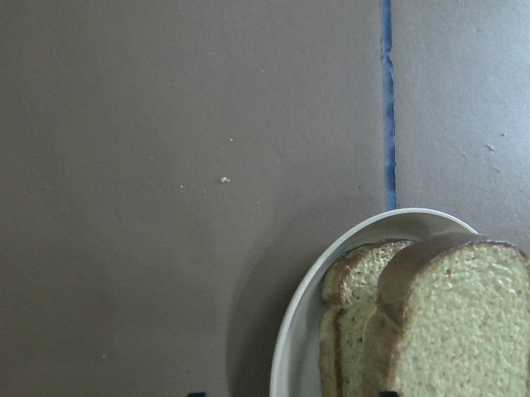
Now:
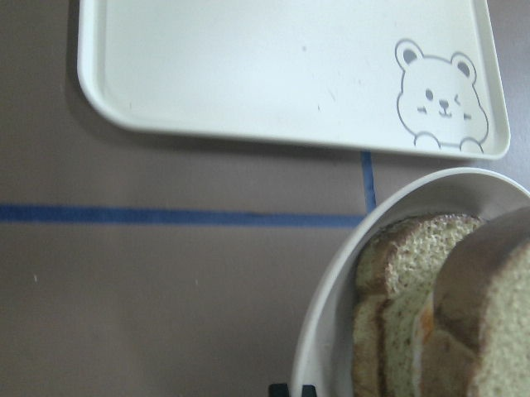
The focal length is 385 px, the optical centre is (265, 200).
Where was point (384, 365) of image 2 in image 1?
moved
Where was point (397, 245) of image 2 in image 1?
moved
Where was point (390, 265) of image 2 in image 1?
moved
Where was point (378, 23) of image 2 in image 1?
out of view
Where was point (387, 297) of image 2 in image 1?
moved
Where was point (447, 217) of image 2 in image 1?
moved
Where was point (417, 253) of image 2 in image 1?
moved
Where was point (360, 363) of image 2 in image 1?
moved
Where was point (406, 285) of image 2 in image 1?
moved
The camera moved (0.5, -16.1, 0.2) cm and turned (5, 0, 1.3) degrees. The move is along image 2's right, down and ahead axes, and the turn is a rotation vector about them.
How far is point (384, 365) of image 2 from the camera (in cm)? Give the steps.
In image 1: it moved, so can't triangulate
Depth by eye ≈ 16.5 cm
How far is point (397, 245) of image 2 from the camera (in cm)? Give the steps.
In image 1: it moved, so can't triangulate
Depth by eye ≈ 18.0 cm
